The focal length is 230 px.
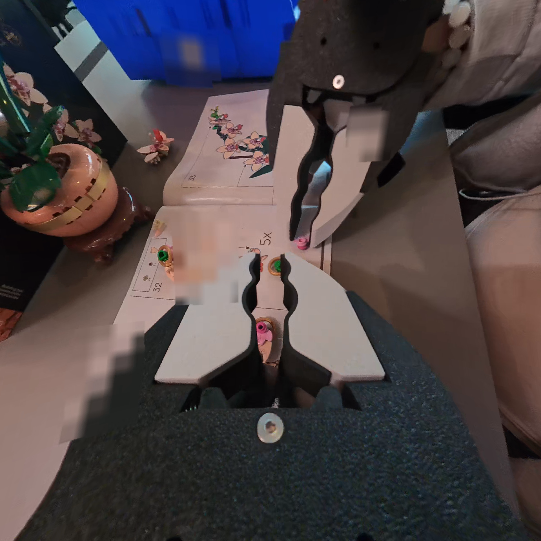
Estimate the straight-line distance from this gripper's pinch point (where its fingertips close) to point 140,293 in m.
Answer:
0.13

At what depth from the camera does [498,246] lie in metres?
0.21

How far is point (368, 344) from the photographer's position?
0.238 feet

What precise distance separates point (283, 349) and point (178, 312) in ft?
0.14

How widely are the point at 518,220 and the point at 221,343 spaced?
0.975ft

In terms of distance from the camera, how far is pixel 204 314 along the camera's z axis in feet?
0.28

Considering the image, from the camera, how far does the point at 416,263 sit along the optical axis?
170mm

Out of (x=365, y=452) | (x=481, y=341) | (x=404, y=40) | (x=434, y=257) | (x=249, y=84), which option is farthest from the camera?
(x=249, y=84)

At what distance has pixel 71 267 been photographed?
0.756ft

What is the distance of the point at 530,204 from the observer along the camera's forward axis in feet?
0.72

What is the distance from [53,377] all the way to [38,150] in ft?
0.57

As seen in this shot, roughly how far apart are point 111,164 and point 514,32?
388 millimetres

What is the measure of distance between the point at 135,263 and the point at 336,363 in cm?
21.6

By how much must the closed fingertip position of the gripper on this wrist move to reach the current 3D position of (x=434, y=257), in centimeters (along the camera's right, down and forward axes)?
(12.3, -0.1, 2.6)

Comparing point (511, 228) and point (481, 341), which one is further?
point (511, 228)

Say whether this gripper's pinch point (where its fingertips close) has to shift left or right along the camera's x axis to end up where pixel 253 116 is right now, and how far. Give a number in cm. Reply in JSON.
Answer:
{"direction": "left", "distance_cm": 2.1}

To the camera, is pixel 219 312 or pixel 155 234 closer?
pixel 219 312

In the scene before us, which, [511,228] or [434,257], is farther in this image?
[511,228]

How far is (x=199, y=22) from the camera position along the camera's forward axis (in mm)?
264

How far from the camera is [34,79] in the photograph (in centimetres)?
20.6

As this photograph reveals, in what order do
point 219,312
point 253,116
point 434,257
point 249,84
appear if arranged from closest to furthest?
point 219,312 → point 434,257 → point 253,116 → point 249,84

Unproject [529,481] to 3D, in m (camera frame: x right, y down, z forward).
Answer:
(0.191, 0.156, 0.168)

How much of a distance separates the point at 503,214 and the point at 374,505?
1.016ft

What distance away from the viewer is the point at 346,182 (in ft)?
0.50

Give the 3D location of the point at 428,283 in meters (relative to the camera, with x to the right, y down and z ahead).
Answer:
(0.114, 0.009, 0.163)

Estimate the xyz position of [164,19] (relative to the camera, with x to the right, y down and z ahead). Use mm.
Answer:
(-126, -299, 270)

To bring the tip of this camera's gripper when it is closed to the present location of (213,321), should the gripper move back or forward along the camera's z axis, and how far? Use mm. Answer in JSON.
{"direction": "back", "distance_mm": 62}
